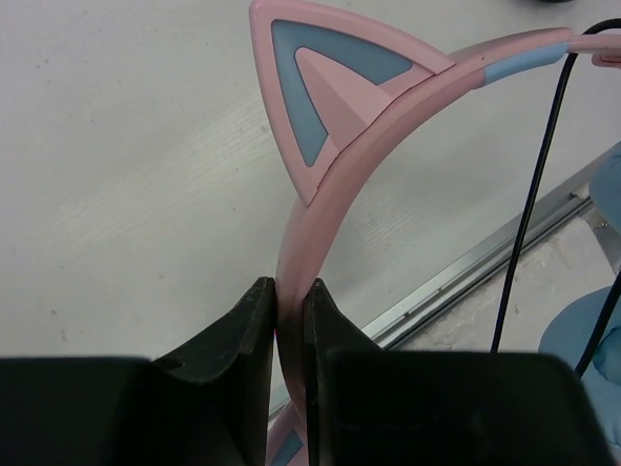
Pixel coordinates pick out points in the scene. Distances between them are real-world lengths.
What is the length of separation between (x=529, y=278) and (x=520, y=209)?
0.236 ft

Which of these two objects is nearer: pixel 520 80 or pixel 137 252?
pixel 137 252

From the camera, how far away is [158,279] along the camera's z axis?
0.356 m

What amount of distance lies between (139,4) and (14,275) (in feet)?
0.820

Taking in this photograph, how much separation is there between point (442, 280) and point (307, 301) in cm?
32.6

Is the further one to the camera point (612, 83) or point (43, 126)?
point (612, 83)

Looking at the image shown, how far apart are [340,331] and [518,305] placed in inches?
15.60

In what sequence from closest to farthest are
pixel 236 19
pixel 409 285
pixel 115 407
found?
pixel 115 407 → pixel 236 19 → pixel 409 285

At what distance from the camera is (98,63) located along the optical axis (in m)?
0.343

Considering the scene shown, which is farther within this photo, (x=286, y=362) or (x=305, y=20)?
(x=286, y=362)

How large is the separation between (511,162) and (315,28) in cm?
38.8

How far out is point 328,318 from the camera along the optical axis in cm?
10.2

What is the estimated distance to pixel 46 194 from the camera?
33.6 centimetres

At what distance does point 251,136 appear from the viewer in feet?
1.218

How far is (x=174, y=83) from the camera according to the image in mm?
356

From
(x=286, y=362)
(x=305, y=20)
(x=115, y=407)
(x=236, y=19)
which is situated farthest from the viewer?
(x=236, y=19)

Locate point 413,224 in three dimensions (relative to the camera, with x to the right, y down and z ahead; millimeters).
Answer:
(101, -8, 406)

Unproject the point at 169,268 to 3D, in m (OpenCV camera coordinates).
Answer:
(-0.124, 0.031, 0.358)

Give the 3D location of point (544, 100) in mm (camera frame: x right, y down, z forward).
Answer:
(247, -140, 435)

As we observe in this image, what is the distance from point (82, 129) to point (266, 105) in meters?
0.299

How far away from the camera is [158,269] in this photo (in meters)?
0.356

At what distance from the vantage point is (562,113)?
1.443ft

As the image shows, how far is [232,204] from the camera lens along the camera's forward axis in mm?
369
